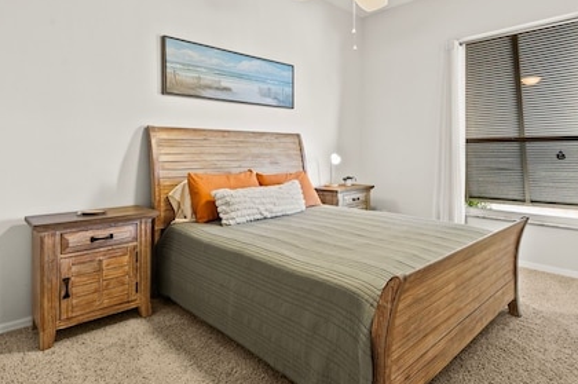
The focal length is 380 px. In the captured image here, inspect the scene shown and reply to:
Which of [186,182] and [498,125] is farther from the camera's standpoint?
[498,125]

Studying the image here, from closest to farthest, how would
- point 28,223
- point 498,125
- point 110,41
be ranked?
1. point 28,223
2. point 110,41
3. point 498,125

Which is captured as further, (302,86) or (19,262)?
(302,86)

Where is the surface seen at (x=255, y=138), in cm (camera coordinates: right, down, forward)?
(-32, -55, 383)

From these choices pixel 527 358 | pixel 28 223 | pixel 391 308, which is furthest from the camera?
pixel 28 223

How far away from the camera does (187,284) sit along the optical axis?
2.74m

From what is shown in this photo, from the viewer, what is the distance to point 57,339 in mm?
2614

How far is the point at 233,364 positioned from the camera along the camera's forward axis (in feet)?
7.21

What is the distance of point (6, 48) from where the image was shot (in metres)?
2.63

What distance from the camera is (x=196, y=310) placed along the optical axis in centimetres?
266

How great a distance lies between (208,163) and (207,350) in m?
1.67

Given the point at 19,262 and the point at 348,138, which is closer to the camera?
the point at 19,262

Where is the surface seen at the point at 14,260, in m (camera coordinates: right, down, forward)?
(-1.78, 0.43, 2.80)

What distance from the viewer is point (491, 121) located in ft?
12.7

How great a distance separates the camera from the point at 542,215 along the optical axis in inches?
135

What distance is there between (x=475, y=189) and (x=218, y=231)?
9.78 feet

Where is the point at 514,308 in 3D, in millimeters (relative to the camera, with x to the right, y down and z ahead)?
(1584, 817, 2555)

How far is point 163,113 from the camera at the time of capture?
3.33 meters

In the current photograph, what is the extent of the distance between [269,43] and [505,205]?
3121 millimetres

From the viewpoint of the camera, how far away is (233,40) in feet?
12.0

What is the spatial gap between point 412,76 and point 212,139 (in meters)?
2.50

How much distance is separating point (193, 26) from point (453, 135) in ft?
9.36

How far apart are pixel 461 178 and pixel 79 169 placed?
139 inches
